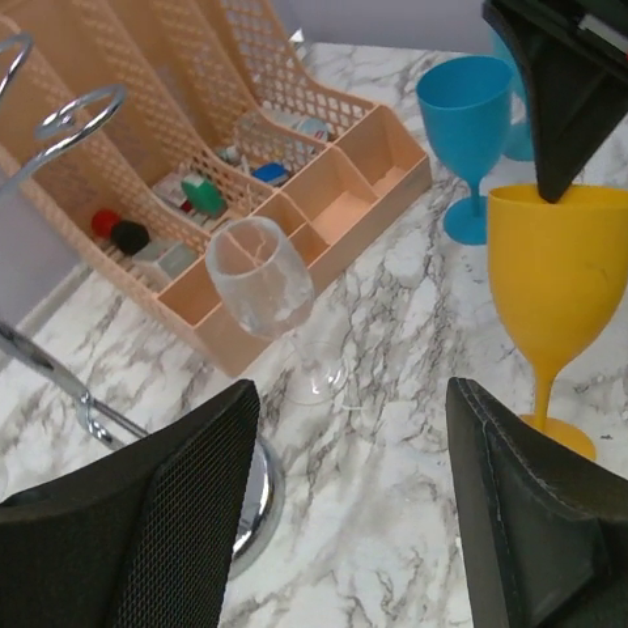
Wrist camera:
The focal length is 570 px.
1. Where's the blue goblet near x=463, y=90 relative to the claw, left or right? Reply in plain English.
right
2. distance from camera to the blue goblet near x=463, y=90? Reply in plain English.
0.522 m.
